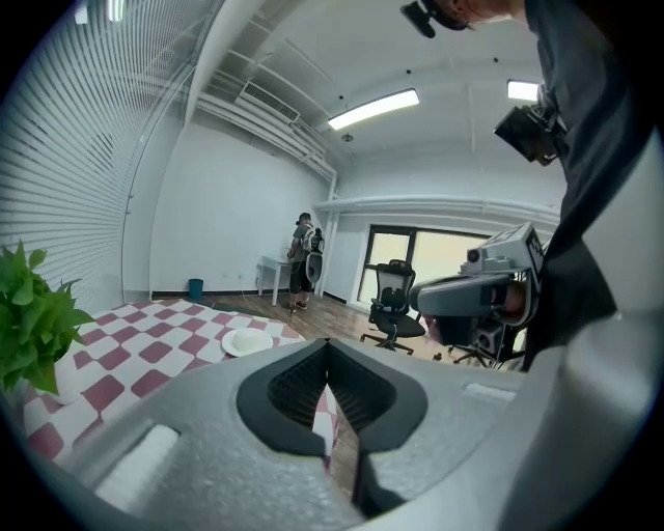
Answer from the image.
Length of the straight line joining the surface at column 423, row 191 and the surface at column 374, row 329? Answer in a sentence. The actual distance between the surface at column 423, row 191 and the surface at column 374, row 329 is close to 2.57 m.
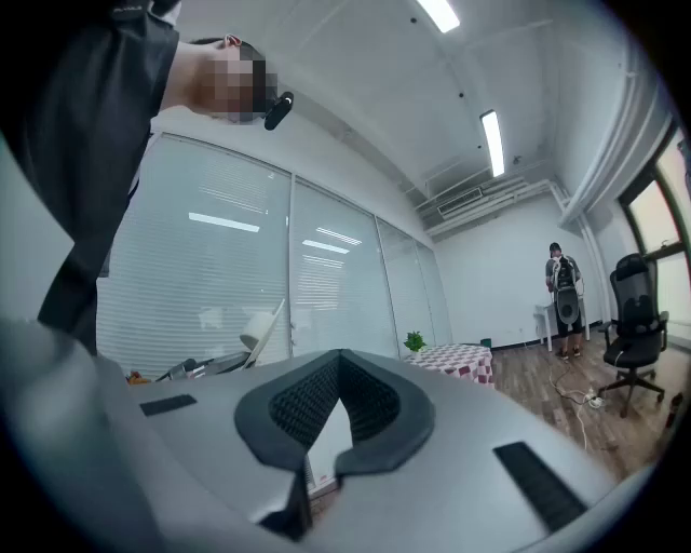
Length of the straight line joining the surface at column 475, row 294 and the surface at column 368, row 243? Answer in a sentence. The actual distance between the surface at column 475, row 294 and the surface at column 368, row 243 is close to 2.88 m.
